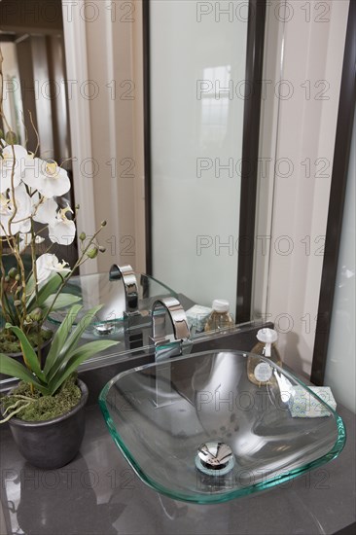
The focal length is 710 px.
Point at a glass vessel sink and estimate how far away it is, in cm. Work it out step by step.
Pixel: (216, 426)
Edges: (103, 414), (344, 440)
Span in the image = sqrt((344 - 103)**2 + (440 - 414)**2) = 242 px
Real span ~ 44.1 cm
Distance = focal length * real span / span in the image = 710 * 44.1 / 242 = 129.4 cm
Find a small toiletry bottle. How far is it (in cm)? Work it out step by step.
Pixel: (265, 350)
Edges: (257, 384), (269, 329)
Span in the image = sqrt((269 - 257)**2 + (384 - 329)**2) = 56 px
Real span ~ 11.3 cm
Distance = focal length * real span / span in the image = 710 * 11.3 / 56 = 143.3 cm
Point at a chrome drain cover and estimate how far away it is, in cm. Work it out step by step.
Pixel: (215, 458)
Edges: (196, 455), (233, 460)
Span in the image = sqrt((233 - 196)**2 + (460 - 455)**2) = 37 px
Real span ~ 6.4 cm
Distance = focal length * real span / span in the image = 710 * 6.4 / 37 = 122.8 cm
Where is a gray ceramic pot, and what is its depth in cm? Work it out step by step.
Pixel: (52, 436)
Edges: (22, 454), (84, 416)
Span in the image = sqrt((84 - 22)**2 + (454 - 416)**2) = 73 px
Real span ~ 12.0 cm
Distance = focal length * real span / span in the image = 710 * 12.0 / 73 = 116.7 cm
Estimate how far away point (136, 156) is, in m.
1.391
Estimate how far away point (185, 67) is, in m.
1.438
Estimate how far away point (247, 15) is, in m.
1.427
